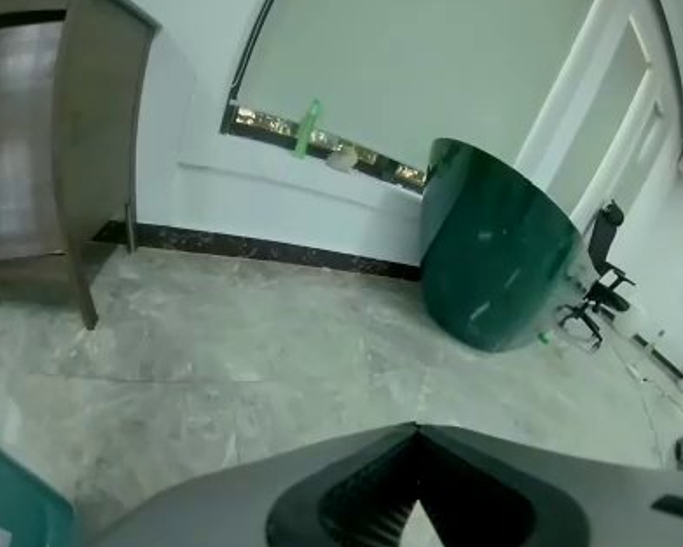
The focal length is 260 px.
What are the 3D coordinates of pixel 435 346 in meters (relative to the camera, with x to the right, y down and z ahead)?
(0.356, 0.285, 0.945)

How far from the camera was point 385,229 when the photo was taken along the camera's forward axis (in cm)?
122.7

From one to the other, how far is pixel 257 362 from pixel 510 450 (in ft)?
2.295

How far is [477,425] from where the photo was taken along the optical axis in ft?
2.076

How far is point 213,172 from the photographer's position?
0.926 metres

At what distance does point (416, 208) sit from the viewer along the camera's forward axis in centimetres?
120.7

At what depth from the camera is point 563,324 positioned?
62.08 inches

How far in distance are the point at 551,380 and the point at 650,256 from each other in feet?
11.433

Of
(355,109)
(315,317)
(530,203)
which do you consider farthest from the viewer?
(355,109)

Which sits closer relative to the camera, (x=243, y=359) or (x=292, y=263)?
(x=243, y=359)

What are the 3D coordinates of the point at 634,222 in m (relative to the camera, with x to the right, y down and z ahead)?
(3.286, -0.697, 1.845)

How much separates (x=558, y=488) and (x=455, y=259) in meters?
0.903

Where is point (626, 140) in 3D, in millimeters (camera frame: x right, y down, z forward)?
(2261, -1224, 1281)

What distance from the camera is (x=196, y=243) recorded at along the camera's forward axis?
1039mm

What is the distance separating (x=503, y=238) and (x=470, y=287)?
0.766 ft

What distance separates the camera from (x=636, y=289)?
7.250 ft

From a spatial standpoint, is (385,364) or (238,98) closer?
(385,364)

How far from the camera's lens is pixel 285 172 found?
0.991 meters

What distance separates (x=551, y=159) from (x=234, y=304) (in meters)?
1.841

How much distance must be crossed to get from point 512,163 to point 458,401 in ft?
4.833

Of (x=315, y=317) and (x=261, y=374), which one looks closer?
(x=261, y=374)

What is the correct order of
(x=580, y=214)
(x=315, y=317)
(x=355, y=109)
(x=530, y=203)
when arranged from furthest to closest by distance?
(x=580, y=214), (x=355, y=109), (x=315, y=317), (x=530, y=203)

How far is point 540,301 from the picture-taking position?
0.773 meters
